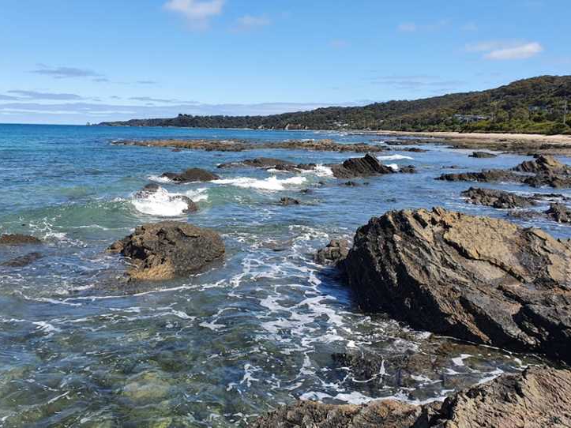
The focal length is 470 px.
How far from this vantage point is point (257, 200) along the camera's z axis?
26.5m

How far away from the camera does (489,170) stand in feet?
127

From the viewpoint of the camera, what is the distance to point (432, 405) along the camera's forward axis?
5113 millimetres

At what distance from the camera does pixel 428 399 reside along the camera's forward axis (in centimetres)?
726

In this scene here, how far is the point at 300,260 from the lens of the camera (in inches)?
590

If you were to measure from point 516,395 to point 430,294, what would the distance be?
5.29 meters

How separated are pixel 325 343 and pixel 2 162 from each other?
43709 mm

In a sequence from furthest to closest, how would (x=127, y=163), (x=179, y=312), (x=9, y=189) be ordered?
1. (x=127, y=163)
2. (x=9, y=189)
3. (x=179, y=312)

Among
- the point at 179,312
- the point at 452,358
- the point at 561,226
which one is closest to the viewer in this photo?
the point at 452,358

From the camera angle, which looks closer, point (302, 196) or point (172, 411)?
point (172, 411)

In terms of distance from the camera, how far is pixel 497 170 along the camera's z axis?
3920 centimetres

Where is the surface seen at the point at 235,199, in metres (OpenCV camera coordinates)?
(-2.80, -0.82, 26.26)

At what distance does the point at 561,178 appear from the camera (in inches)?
1321

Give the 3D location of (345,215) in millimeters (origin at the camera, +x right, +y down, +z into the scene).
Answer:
(2827, 93, 22143)

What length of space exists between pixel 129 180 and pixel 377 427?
99.6ft

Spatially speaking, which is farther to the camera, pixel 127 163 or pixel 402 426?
pixel 127 163

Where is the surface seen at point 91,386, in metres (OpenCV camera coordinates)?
(-3.13, 2.78, 7.48)

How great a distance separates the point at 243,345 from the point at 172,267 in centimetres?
487

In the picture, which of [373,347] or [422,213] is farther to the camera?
[422,213]

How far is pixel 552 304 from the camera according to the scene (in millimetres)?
9277

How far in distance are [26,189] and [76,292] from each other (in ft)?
62.6

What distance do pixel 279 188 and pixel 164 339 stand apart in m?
23.1

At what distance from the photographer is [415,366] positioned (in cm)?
822
